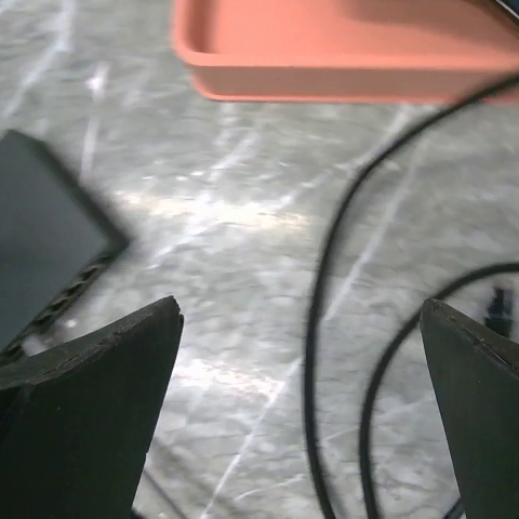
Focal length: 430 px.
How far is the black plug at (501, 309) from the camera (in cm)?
24.8
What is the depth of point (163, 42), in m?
0.276
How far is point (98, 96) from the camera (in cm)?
28.1
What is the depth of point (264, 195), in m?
0.264
